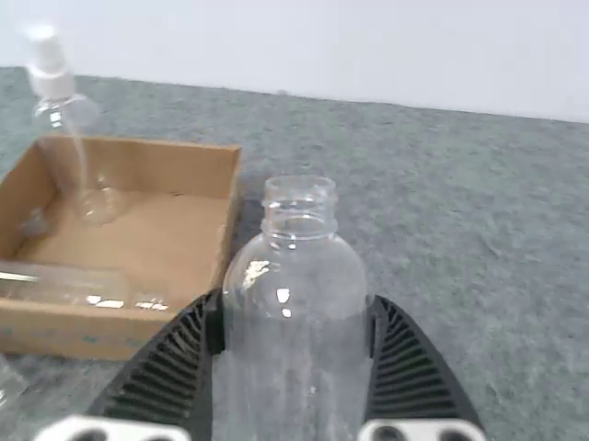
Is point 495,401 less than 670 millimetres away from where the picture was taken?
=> yes
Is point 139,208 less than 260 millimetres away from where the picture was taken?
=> no
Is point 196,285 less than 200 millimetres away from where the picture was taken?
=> no
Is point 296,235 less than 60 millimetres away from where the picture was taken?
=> no
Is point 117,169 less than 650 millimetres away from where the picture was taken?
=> yes
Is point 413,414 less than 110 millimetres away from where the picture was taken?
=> yes
